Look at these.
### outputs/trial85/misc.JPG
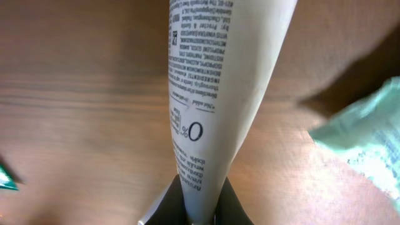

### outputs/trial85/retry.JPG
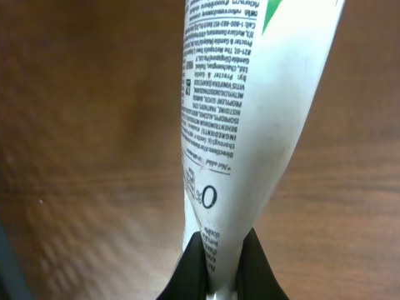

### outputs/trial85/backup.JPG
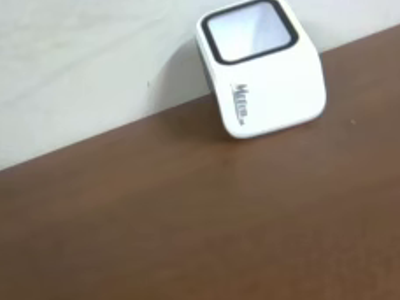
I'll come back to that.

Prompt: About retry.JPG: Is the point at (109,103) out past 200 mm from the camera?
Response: Yes

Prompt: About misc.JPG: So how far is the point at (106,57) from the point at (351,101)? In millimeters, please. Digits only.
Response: 192

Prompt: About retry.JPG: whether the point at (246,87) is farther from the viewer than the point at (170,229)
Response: No

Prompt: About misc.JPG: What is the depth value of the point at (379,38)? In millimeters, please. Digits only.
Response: 122

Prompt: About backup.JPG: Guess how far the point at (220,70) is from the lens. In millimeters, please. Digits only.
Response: 528

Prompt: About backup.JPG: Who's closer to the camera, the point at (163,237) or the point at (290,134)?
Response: point at (163,237)

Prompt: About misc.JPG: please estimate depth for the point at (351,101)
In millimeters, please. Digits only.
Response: 144

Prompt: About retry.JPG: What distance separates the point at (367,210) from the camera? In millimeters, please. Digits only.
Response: 176

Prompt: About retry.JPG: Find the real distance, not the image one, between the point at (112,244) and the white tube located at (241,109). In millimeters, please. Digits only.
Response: 279

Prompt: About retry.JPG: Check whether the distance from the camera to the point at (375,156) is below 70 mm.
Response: No

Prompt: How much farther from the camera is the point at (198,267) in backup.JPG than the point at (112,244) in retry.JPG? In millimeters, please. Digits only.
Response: 95

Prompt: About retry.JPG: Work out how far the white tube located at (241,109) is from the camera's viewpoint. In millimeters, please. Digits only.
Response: 62

